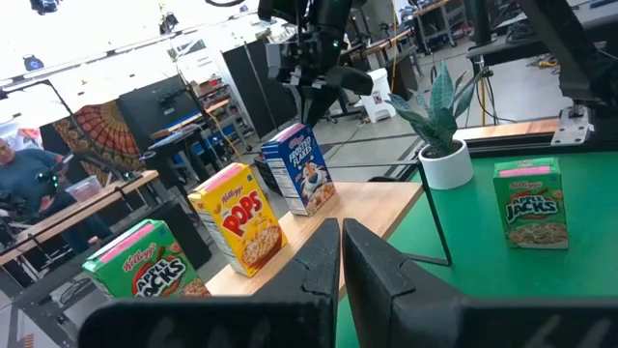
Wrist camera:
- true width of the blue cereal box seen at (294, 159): 7.9 cm
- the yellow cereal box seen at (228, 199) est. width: 7.7 cm
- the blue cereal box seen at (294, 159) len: 12.8 cm
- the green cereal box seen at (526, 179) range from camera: 39.5 cm
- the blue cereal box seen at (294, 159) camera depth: 45.0 cm
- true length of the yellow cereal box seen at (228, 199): 12.8 cm
